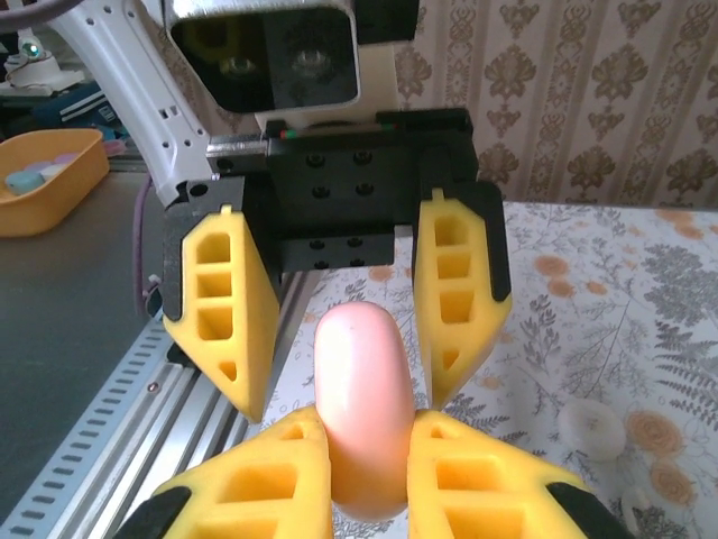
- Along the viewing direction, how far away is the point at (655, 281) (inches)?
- Depth: 19.2 in.
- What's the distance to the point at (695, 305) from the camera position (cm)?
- Estimated at 45.6 cm.
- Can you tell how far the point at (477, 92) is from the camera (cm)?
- Depth: 62.6 cm.
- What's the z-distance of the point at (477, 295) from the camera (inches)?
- It's 5.2 in away.
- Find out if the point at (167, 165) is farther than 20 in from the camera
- no
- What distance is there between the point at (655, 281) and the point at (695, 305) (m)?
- Around 0.046 m.
